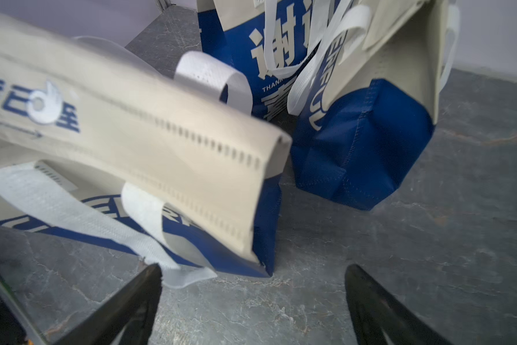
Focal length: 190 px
In the direction the gripper is pointing, how far off is the white handle @ <33, 188> (cm)? -> roughly 1.2 cm
Along the tool's pointing axis, how far past the tip is the bag @ <364, 94> (cm)? -> roughly 12.0 cm
Which way, and how far, should the hand shift sideways to be centered on the white handle @ <33, 188> (cm)? -> 10.1 cm left
Tell me the sideways offset of the bag @ <364, 94> relative to the end effector. Give it in cm. -> 9.9 cm right
